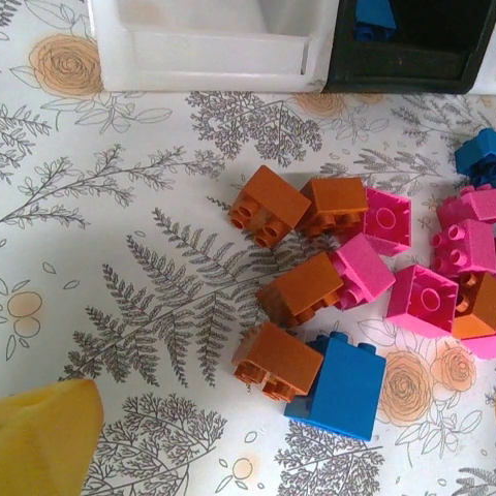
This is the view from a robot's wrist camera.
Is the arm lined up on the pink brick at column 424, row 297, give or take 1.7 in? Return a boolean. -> false
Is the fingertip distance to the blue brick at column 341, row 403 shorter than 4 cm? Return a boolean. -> false
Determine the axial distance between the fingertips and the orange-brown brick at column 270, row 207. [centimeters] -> 11.5 cm
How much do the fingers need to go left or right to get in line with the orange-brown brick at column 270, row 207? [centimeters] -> left 1.2 cm
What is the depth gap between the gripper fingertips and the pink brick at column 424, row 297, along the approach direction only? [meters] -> 0.126 m
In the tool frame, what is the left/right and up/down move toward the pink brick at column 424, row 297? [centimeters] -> right 7.4 cm, down 5.4 cm
